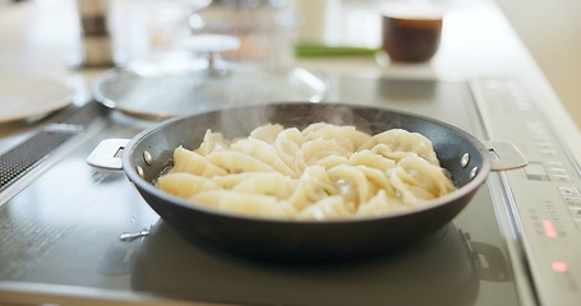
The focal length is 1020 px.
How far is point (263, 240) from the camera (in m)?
0.71
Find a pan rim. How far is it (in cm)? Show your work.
Location: (285, 222)
Edge pixels: (124, 168), (489, 171)
Size in pixels = sqrt((489 - 124)^2 + (171 - 168)^2) = 365 px
True size: about 26.7 cm
Distance from the camera = focal length * true size / size in pixels = 1020 * 26.7 / 365 = 74.6 cm
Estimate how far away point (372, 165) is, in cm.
83.1
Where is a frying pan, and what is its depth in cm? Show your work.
Location: (301, 232)
Edge pixels: (87, 160), (524, 163)
Size in pixels = sqrt((524 - 87)^2 + (163 - 160)^2) = 437 px
True size: about 31.5 cm
Distance from the camera = focal length * true size / size in pixels = 1020 * 31.5 / 437 = 73.5 cm
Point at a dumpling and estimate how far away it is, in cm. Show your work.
Location: (256, 205)
Edge pixels: (220, 200), (296, 212)
Size in pixels = sqrt((296 - 220)^2 + (212 - 200)^2) = 77 px
True size: about 5.5 cm
Distance from the camera = focal length * true size / size in pixels = 1020 * 5.5 / 77 = 72.9 cm
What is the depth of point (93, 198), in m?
0.89
